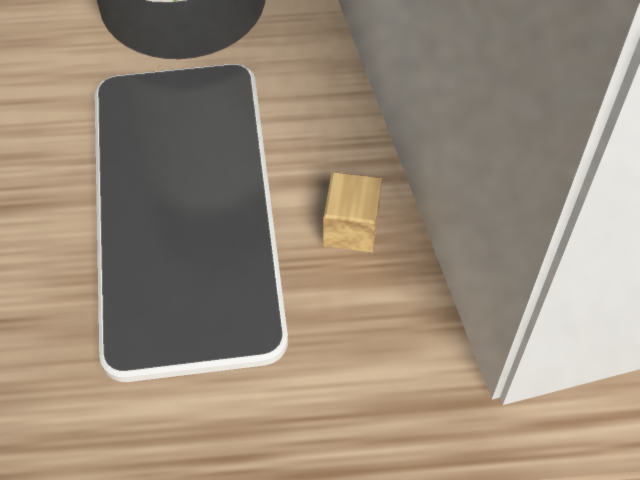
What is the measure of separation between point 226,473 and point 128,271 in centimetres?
9.8

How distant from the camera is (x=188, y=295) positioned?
0.424 m

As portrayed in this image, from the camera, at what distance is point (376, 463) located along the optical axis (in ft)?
1.294

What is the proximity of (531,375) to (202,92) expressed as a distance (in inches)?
8.21

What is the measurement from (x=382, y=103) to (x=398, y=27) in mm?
65

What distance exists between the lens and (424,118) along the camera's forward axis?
16.20 inches

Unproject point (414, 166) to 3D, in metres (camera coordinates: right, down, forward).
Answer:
(0.042, -0.033, 0.446)

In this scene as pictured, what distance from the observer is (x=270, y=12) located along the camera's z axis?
0.521 meters

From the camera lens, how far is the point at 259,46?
0.508 m

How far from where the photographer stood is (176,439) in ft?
1.312

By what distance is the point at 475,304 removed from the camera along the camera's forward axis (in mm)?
400

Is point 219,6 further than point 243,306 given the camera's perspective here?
Yes

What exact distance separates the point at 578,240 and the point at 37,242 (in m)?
0.252

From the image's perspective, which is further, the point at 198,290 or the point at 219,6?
the point at 219,6

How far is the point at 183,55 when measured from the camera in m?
0.502

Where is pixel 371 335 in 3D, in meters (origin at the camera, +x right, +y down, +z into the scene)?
(0.022, 0.040, 0.424)

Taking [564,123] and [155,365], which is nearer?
[564,123]
